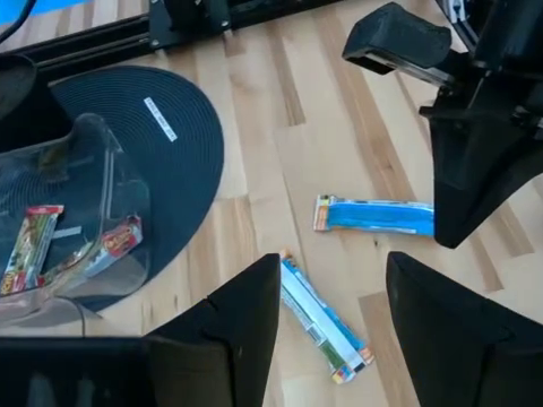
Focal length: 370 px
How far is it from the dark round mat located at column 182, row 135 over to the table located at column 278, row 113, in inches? Best guess: 5.1 in.
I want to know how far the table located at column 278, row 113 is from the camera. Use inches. About 18.8 in from the camera.
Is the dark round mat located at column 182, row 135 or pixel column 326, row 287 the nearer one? The nearer one is pixel column 326, row 287.
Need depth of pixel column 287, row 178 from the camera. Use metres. Depth: 0.429 m.
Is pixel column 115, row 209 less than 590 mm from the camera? yes
